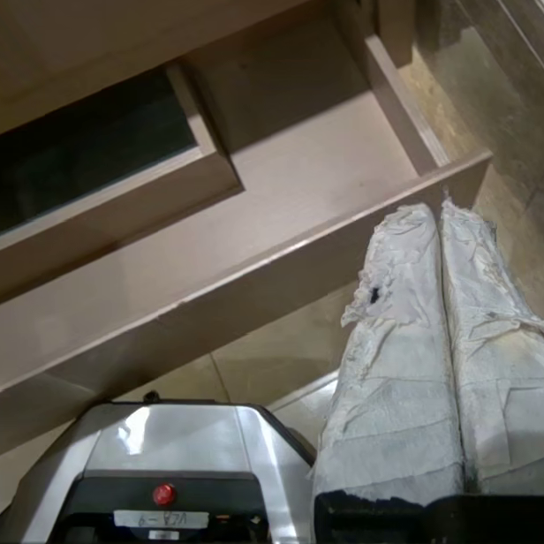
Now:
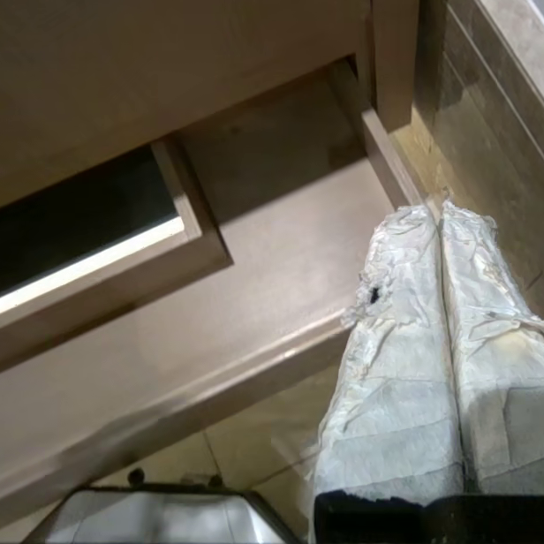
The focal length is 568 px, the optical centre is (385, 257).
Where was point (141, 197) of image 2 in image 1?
[156, 132]
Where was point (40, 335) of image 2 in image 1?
[61, 254]
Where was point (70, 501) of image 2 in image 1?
[88, 414]
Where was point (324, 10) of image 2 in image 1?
out of view
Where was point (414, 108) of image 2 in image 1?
[415, 48]
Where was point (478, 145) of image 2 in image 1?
[475, 68]
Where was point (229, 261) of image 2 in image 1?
[240, 188]
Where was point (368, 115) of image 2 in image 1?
[373, 41]
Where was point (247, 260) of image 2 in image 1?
[258, 187]
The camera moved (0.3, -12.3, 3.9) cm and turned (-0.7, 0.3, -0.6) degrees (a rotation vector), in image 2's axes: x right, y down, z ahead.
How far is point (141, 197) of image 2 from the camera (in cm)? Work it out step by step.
In image 1: (156, 132)
Lens distortion: small
Corrected for the turn = (156, 132) rotated by (0.7, -0.3, 0.6) degrees = (153, 122)
Parallax in y = 122 − 197 = -75 px
Pixels from centre = 122 − 257 = -135 px
Depth = (focal length × move down − pixels from centre × move ahead) ÷ parallax = (568 × (-12.3) − (-135) × 3.9) ÷ (-75) = (-6986.4 − (-526.5)) ÷ (-75) = -6459.9 ÷ (-75) = 86.1 cm
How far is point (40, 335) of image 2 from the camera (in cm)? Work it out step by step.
In image 1: (61, 254)
Lens distortion: small
Corrected for the turn = (61, 254) rotated by (0.7, -0.3, 0.6) degrees = (57, 244)
Parallax in y = 244 − 335 = -91 px
Pixels from centre = 244 − 257 = -13 px
Depth = (focal length × move down − pixels from centre × move ahead) ÷ parallax = (568 × (-12.3) − (-13) × 3.9) ÷ (-91) = (-6986.4 − (-50.7)) ÷ (-91) = -6935.7 ÷ (-91) = 76.2 cm
